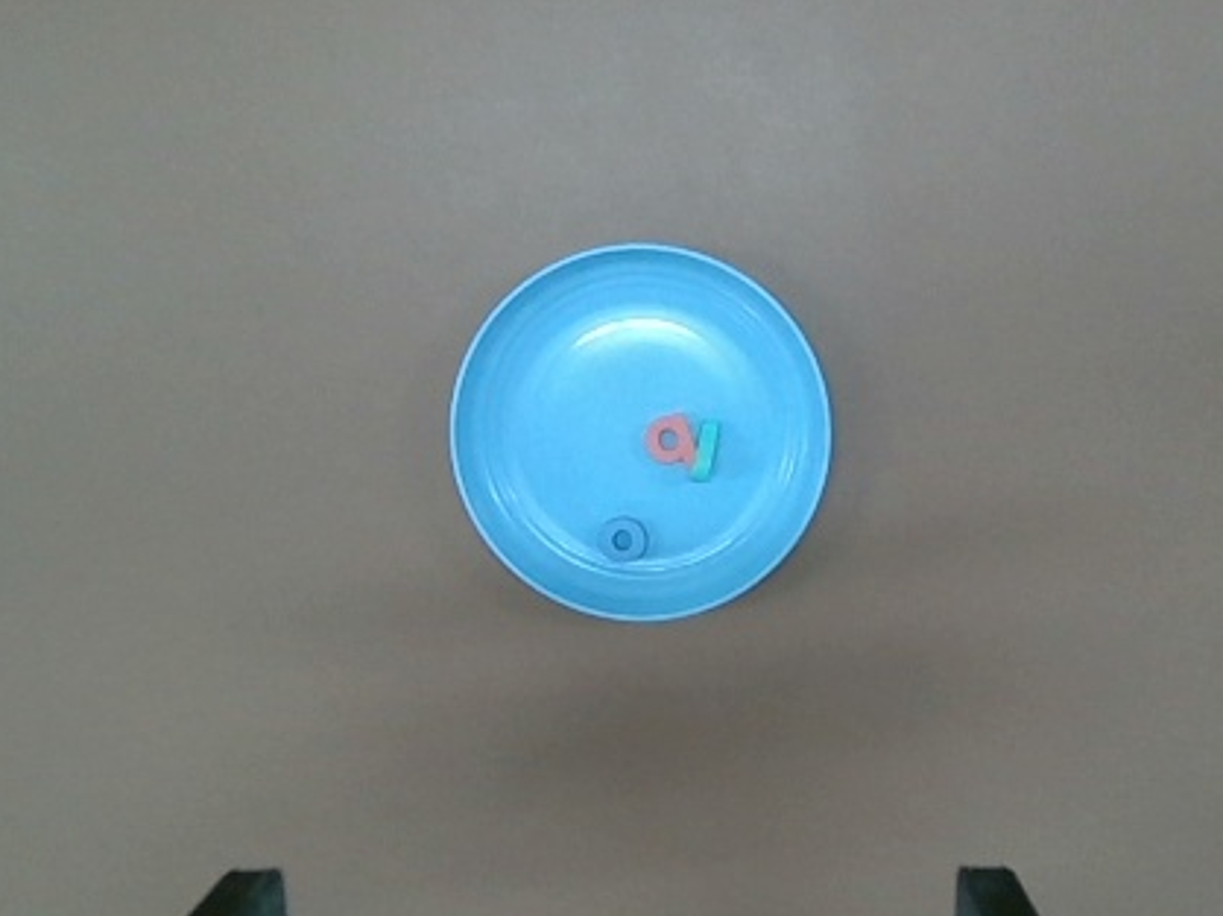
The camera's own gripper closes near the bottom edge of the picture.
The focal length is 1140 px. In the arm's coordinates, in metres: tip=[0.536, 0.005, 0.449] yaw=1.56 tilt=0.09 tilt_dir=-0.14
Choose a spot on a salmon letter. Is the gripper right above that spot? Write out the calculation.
Salmon letter: at (677, 443)
Spot straight below the gripper: (686, 431)
Gap right in the image ≈ -0.005 m
Gap up in the image ≈ -0.006 m
Image right, in the arm's axes = (cos(yaw), sin(yaw)) = (cos(1.56), sin(1.56)) = (0.011, 1.000)
Image up, in the arm's axes = (-sin(yaw), cos(yaw)) = (-1.000, 0.011)
Move = gap right * image right + gap up * image up = -0.005 * (0.011, 1.000) + (-0.006) * (-1.000, 0.011) = (0.006, -0.005) m
Target = tip + move = (0.536, 0.005) + (0.006, -0.005) = (0.542, 0.000) m
Length of the move = sqrt(0.006^2 + (-0.005)^2) = 0.008 m
Lined up (within 0.02 m)? 0.008 < 0.02, so yes
